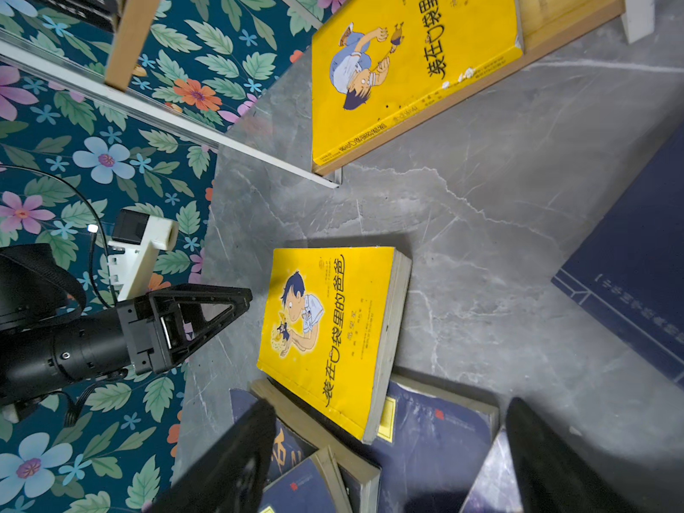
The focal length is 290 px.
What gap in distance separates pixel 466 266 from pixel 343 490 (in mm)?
188

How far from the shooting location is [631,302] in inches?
5.11

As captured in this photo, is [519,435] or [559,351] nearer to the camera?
[519,435]

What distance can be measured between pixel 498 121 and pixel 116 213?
2.413ft

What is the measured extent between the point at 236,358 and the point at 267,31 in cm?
50.6

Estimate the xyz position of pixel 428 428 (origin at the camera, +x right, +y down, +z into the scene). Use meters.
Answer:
(0.064, 0.117, 0.206)

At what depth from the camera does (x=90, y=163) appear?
652mm

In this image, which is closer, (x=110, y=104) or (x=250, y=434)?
(x=250, y=434)

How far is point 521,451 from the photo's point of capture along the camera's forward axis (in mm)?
75

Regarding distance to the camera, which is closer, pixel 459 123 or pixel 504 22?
pixel 504 22

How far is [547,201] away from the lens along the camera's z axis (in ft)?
0.576

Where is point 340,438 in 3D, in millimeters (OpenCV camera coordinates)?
(2, 161, 281)

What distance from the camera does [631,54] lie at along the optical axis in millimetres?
149

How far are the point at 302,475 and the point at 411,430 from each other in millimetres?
97

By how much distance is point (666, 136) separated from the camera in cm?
13.3

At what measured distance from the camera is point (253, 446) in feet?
0.269

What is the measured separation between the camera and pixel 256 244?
496 mm

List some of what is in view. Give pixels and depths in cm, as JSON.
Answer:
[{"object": "cartoon boy", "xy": [312, 313], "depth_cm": 32.1}]
